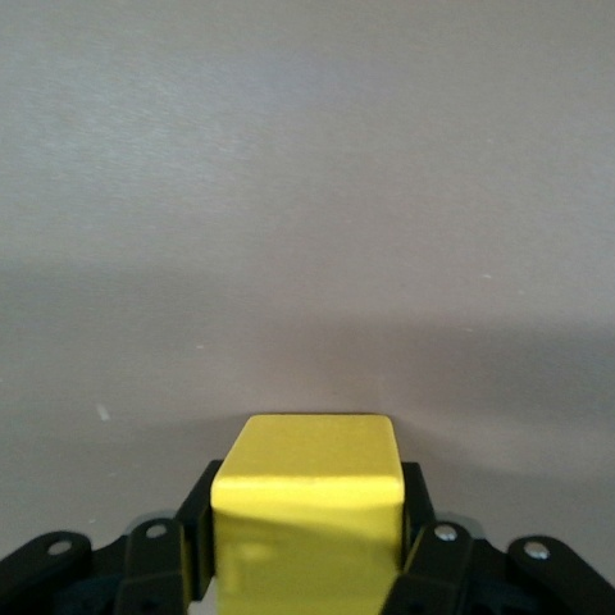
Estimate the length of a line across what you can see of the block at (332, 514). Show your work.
Actual span: about 4.8 cm
Edges: (213, 514), (402, 514)
Span in the image = 402 - 213 = 189 px
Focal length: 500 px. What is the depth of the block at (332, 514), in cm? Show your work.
Distance = focal length * actual span / span in the image = 500 * 4.8 / 189 = 12.7 cm
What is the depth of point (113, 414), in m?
0.177
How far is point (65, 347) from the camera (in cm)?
17.4
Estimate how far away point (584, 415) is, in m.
0.174
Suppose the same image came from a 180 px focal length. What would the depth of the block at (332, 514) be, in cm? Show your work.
Distance = focal length * actual span / span in the image = 180 * 4.8 / 189 = 4.6 cm
